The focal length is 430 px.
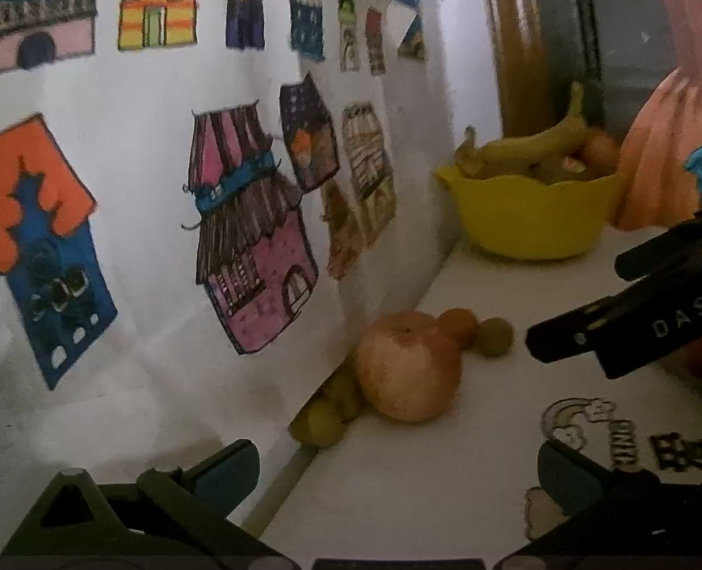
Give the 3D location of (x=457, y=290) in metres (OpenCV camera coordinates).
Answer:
(0.103, 0.005, 0.412)

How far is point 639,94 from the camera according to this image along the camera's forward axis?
60.1 cm

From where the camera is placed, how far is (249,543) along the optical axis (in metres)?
0.06

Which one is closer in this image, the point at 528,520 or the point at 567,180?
the point at 528,520

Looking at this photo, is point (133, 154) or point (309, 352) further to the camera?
point (309, 352)

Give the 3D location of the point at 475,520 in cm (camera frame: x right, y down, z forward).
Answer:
(5.7, 10.9, 17.4)

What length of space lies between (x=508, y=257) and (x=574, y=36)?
503 millimetres

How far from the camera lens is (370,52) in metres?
0.32

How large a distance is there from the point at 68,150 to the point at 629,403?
30.9 cm

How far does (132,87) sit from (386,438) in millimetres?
220

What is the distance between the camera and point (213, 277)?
17.9cm

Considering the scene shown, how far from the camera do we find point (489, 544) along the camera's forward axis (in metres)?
0.16

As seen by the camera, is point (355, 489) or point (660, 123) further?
point (660, 123)

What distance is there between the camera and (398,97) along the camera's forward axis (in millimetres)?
377

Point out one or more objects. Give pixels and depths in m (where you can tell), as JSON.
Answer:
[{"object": "orange dress", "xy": [699, 116], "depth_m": 0.555}, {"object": "small green fruit", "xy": [495, 336], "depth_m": 0.294}, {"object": "reddish-yellow apple", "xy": [411, 366], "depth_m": 0.225}, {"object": "banana", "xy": [532, 144], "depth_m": 0.424}, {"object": "small orange fruit", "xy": [460, 323]}, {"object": "yellow bowl", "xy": [532, 219], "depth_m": 0.398}]

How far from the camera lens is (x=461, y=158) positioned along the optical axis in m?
0.53

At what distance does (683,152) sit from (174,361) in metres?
0.86

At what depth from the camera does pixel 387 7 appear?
1.083ft
